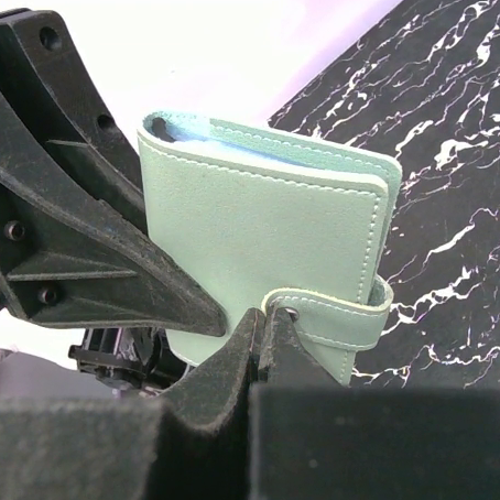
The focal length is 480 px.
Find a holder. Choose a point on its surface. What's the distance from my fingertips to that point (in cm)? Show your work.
Where the fingertips would meet: at (265, 318), depth ≈ 14.9 cm
Holder: at (263, 224), depth ≈ 13.8 cm
Ahead = object depth - fingertip depth = 13.8 - 14.9 = -1.1 cm
Right of the fingertips ≈ 0.0 cm
Down from the fingertips ≈ -2.8 cm
Distance = √(ahead² + right² + down²) = √((-1.1)² + 0.0² + (-2.8)²) = 3.0 cm
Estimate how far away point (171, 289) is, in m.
0.161
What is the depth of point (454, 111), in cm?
54.3
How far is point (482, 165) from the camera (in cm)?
49.5
